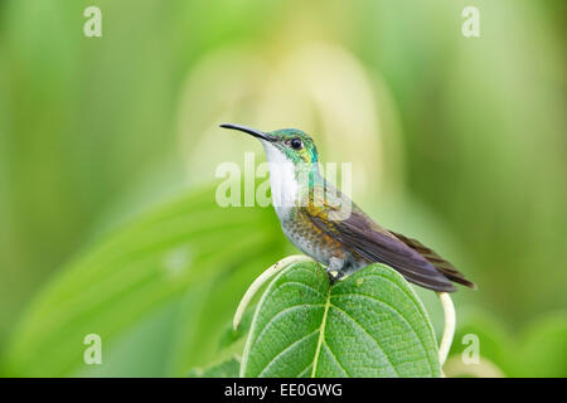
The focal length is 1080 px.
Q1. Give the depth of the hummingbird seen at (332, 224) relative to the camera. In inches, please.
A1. Roughly 12.8 in.

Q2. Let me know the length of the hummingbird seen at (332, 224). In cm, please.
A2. Around 9.0 cm, longest side.

